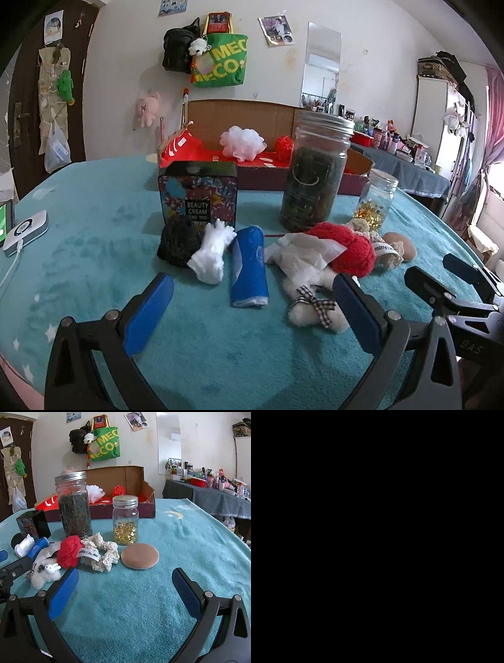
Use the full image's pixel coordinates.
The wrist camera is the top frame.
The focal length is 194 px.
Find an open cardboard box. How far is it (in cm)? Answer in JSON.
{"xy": [243, 115], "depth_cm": 44.9}
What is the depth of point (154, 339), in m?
0.093
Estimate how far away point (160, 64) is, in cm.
91.0
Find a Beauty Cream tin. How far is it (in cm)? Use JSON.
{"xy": [197, 195], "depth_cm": 15.8}
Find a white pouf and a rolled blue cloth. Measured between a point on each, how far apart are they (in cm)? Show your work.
White pouf: pixel (243, 143), depth ≈ 37.6 cm
Rolled blue cloth: pixel (249, 268), depth ≈ 13.9 cm
Difference across the image ≈ 19.0 cm
Depth difference = 37.6 − 13.9 = 23.7 cm
Total distance = √(difference across the image² + depth difference²) = √(19.0² + 23.7²) = 30.4 cm
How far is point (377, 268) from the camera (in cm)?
16.5
